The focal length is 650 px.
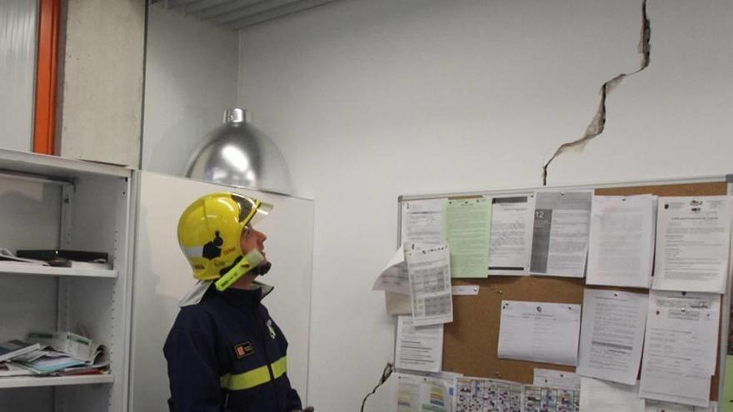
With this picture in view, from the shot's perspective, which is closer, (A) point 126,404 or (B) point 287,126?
(A) point 126,404

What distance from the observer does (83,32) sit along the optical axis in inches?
101

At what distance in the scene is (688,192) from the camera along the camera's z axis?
206cm

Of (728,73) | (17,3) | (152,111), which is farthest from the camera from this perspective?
(152,111)

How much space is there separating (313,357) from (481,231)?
104 centimetres

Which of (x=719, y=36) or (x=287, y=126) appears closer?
(x=719, y=36)

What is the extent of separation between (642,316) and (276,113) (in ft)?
6.33

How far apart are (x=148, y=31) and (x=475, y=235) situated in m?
1.80

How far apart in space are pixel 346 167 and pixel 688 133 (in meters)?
1.40

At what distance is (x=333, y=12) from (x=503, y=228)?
53.3 inches

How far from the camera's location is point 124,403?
2180mm

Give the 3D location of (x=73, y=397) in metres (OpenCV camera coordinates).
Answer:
(-1.09, 0.71, 2.39)

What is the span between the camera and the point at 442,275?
252 cm

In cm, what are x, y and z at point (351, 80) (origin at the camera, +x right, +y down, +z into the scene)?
(-7, -57, 295)

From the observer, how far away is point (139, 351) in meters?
2.25

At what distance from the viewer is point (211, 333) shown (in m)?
2.01

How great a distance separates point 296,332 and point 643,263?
1.50 meters

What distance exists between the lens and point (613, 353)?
7.02ft

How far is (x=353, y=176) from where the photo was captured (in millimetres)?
2895

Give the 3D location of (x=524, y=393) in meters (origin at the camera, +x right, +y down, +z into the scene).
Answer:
(0.56, 0.67, 2.31)

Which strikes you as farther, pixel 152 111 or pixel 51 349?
pixel 152 111

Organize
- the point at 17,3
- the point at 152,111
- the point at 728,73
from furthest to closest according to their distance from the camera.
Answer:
the point at 152,111 > the point at 17,3 > the point at 728,73

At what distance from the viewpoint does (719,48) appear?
6.77 ft
